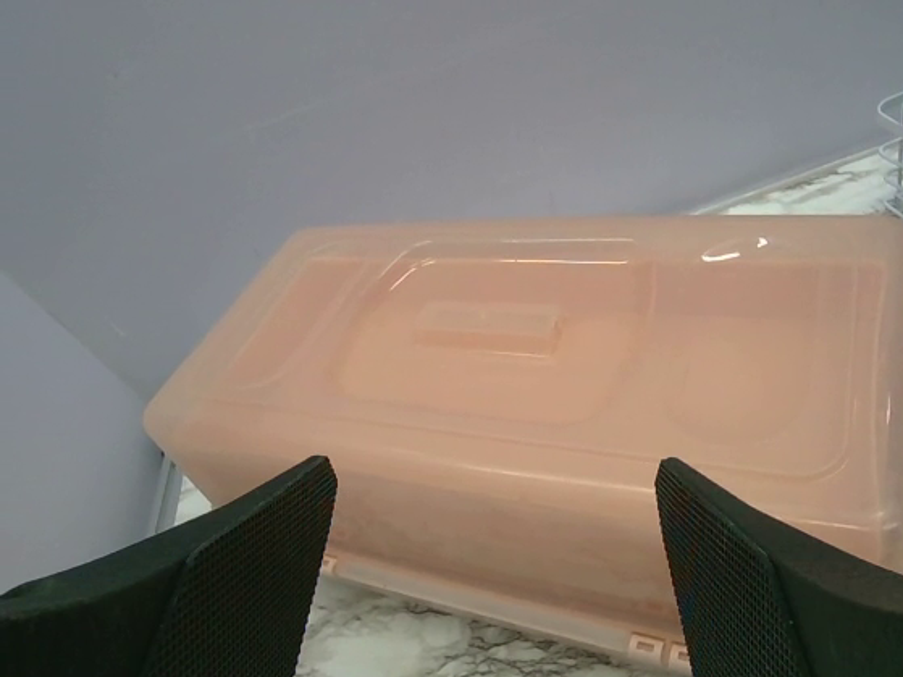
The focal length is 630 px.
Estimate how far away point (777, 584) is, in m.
0.080
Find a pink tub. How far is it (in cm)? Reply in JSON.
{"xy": [548, 385], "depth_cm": 30.2}
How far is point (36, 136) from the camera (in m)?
0.528
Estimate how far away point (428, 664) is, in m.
0.446
